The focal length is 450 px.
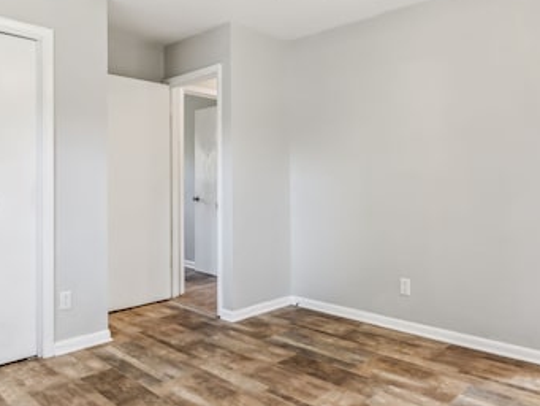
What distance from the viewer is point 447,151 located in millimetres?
3217

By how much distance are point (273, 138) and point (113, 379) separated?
94.6 inches

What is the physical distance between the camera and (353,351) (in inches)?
124

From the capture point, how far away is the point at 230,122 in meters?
3.90

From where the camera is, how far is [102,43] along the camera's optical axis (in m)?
3.33

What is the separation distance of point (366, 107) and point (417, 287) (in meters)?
1.52

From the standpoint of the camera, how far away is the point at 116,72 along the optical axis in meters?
4.31

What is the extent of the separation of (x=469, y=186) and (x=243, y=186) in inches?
73.4

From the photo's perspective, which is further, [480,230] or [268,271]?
[268,271]

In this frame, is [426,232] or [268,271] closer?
[426,232]

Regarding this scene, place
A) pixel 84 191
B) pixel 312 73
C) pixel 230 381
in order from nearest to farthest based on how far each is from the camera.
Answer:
1. pixel 230 381
2. pixel 84 191
3. pixel 312 73

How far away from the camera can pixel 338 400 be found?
7.99ft

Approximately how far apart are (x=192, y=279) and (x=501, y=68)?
4.00 m

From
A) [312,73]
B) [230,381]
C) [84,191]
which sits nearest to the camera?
[230,381]

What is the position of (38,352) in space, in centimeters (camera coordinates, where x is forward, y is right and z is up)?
(314, -153, -99)

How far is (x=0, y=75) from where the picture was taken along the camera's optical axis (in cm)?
294

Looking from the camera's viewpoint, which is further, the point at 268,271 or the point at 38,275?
the point at 268,271

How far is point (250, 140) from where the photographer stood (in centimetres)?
404

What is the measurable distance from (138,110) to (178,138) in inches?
18.5

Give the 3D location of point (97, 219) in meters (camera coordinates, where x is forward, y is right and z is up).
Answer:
(3.37, -1.25, -0.12)

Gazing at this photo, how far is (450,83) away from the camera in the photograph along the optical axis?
10.4 ft

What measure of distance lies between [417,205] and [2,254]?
289 cm

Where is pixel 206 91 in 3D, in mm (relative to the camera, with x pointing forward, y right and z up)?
(5058, -695, 1260)
